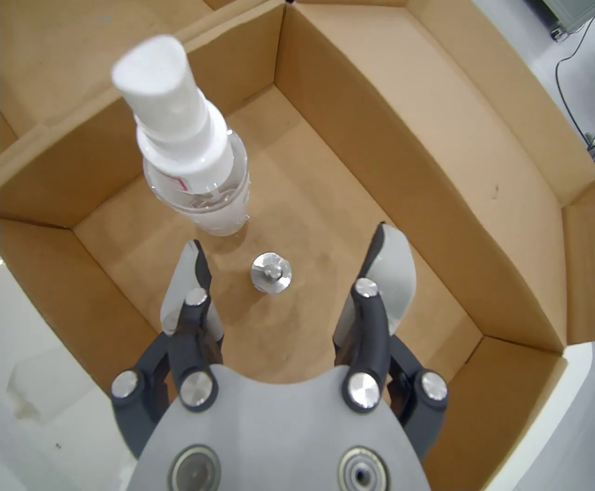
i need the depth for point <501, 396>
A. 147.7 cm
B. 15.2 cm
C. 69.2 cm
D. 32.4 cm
B
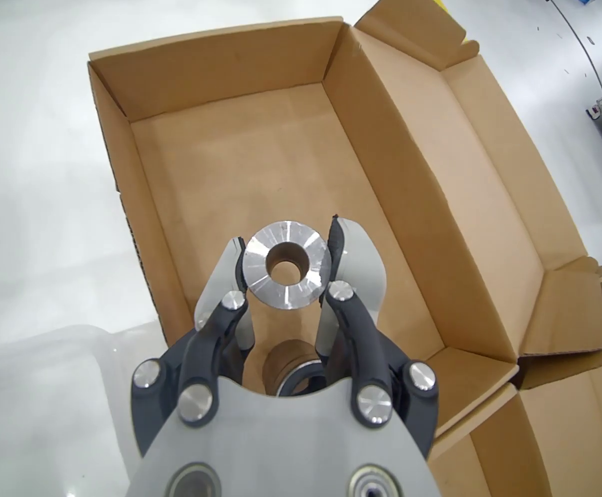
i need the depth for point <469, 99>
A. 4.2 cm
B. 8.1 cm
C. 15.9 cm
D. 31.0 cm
D
